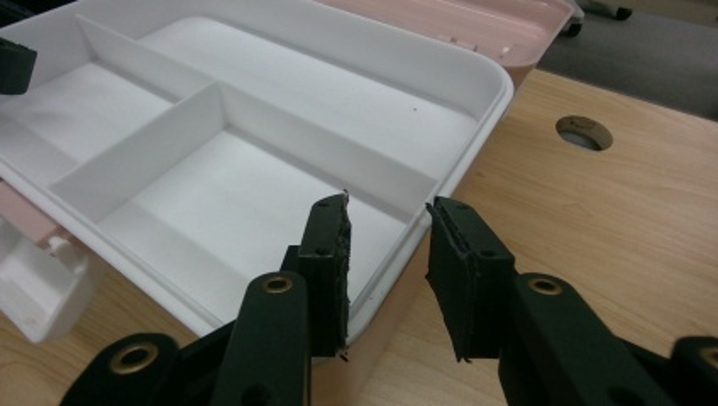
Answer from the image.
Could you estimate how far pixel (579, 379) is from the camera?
About 4.7 cm
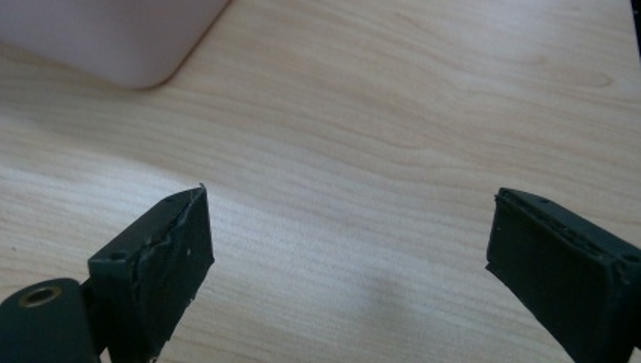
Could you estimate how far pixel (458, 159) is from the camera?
About 16.9 cm
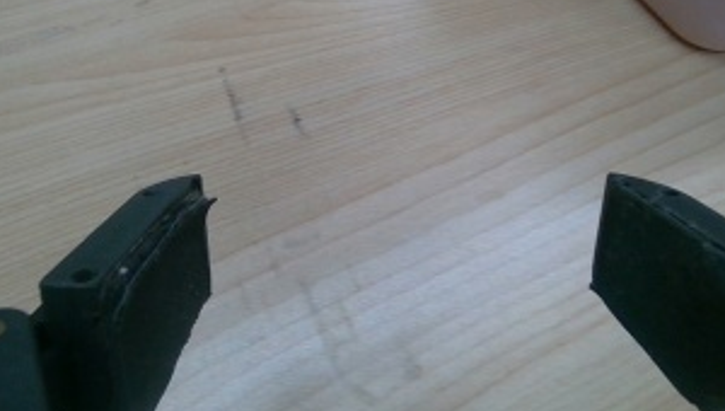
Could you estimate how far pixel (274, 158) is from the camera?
About 19.3 cm
